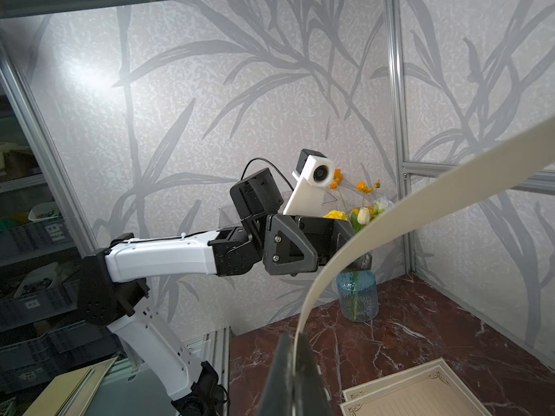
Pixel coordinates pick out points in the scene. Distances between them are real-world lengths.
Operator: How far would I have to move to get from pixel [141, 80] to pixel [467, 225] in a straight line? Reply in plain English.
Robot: That's roughly 38.4 inches.
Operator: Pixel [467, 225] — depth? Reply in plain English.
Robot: The camera is 24.9 inches from pixel [467, 225].
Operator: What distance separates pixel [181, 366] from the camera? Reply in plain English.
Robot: Estimated at 18.0 inches.
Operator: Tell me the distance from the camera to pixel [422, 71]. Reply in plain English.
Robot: It's 25.8 inches away.
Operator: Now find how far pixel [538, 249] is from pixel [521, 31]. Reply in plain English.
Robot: They're about 16.5 inches apart.
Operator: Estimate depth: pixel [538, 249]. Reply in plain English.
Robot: Pixel [538, 249] sits about 18.8 inches away.
